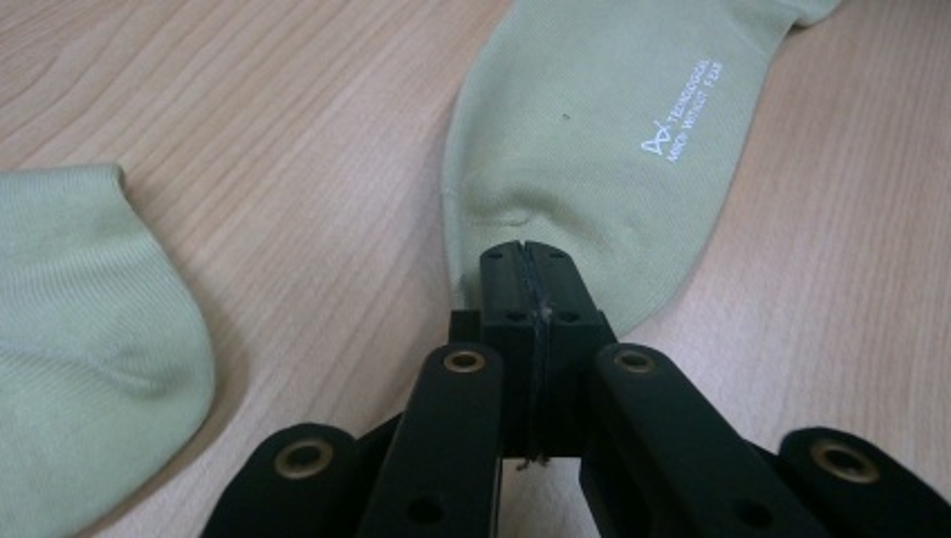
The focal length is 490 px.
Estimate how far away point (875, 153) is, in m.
0.139
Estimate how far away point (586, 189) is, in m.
0.108
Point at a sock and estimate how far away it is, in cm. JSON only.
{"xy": [106, 366], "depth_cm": 9.6}
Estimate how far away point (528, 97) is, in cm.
12.5
